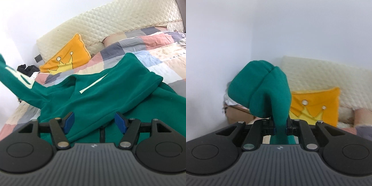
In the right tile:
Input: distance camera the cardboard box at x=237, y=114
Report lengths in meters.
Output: 0.943 meters.
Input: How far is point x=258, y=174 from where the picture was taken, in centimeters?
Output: 4.0 centimeters.
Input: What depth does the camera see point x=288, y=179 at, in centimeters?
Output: 3.7 centimeters.
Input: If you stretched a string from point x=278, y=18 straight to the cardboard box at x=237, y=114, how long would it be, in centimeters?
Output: 106.7 centimeters.
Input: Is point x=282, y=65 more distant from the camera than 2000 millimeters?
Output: Nope.
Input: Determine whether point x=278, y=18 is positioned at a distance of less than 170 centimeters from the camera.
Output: Yep.
